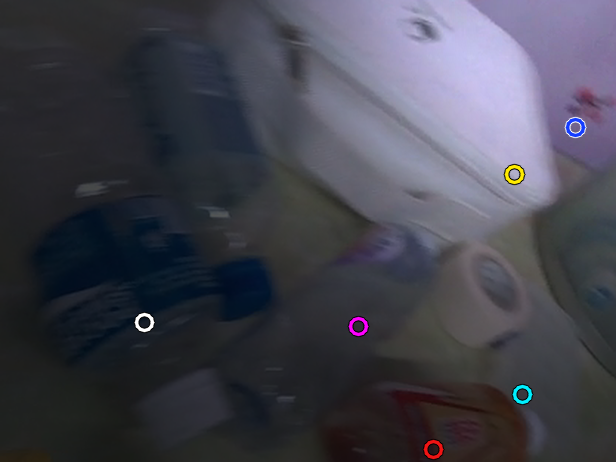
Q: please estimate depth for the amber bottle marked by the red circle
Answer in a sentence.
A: The estimated depth of the amber bottle marked by the red circle from the camera is 24.6 centimetres.
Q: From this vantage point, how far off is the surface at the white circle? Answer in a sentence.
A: The depth of the surface at the white circle is 20.5 centimetres.
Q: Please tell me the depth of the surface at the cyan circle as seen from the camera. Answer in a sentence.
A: The surface at the cyan circle is at a depth of 38.9 centimetres.
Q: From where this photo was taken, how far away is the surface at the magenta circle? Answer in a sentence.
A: From where the picture was taken, the surface at the magenta circle is about 26.8 centimetres away.
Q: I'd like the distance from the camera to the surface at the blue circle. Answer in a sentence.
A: The camera is separated from the surface at the blue circle by 73.0 centimetres.
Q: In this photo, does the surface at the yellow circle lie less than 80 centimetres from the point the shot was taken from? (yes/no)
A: yes
